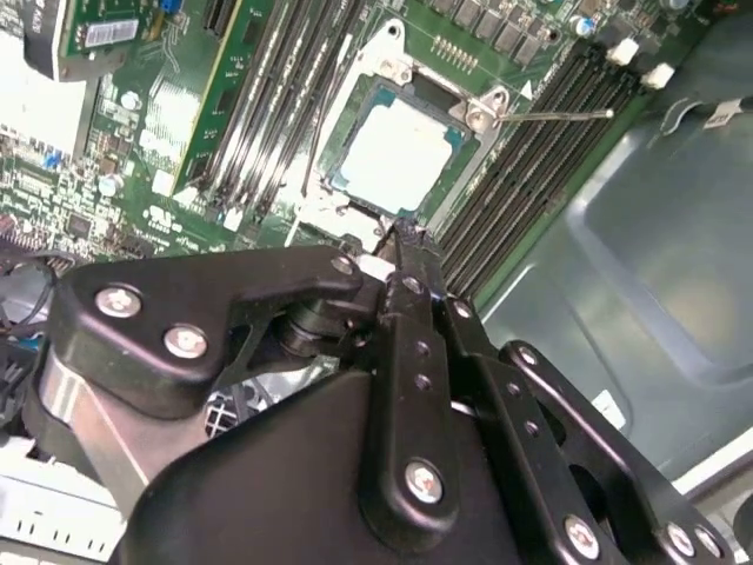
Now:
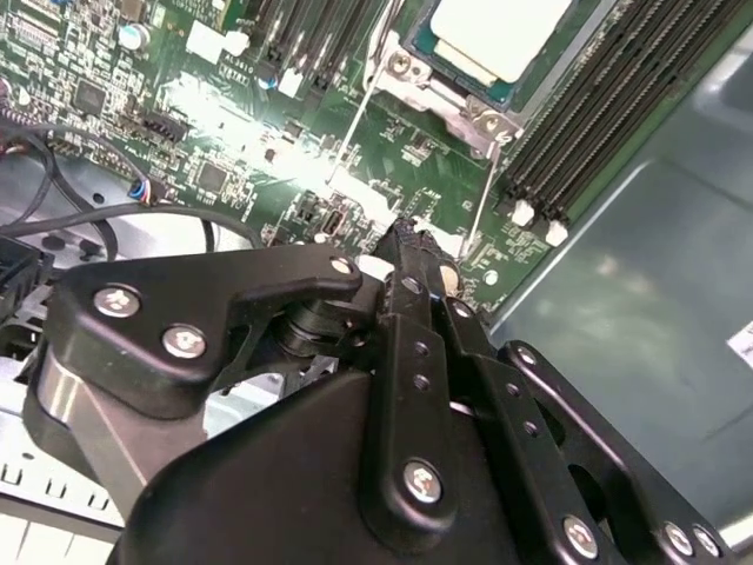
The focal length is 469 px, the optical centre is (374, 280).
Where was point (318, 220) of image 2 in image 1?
hidden
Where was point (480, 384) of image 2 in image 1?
on the gripper
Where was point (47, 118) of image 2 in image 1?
[46, 241]
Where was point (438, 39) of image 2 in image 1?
[348, 181]
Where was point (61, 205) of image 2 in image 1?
hidden
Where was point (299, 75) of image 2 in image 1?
[240, 214]
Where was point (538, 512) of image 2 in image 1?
on the gripper
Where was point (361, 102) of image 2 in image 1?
[293, 225]
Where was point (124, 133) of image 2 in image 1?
[107, 250]
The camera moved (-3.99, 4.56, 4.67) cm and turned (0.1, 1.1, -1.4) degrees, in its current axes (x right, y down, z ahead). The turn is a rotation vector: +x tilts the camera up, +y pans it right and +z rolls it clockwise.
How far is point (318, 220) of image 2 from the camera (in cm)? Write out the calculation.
Same point in image 1: hidden, so can't triangulate
Depth by eye ≈ 22.9 cm
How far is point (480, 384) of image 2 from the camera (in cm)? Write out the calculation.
Same point in image 1: it moves with the camera, so can't triangulate
Depth by eye ≈ 9.5 cm
